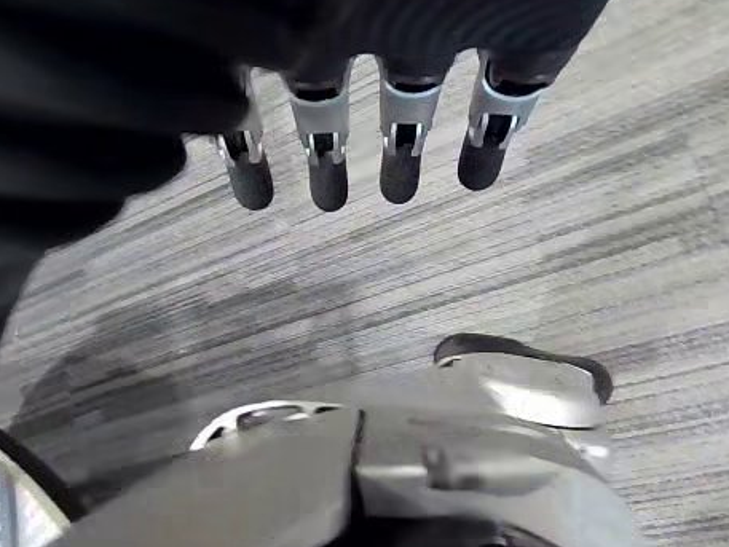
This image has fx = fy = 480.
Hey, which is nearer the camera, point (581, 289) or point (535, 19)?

point (535, 19)

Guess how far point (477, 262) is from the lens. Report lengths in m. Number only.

0.668

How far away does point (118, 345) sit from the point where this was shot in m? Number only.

0.920

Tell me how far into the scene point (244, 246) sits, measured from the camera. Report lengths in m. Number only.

0.824

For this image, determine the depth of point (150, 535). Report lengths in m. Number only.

0.093

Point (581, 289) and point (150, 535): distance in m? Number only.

0.617

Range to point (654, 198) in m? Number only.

0.614

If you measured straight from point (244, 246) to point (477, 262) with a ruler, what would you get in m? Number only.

0.394

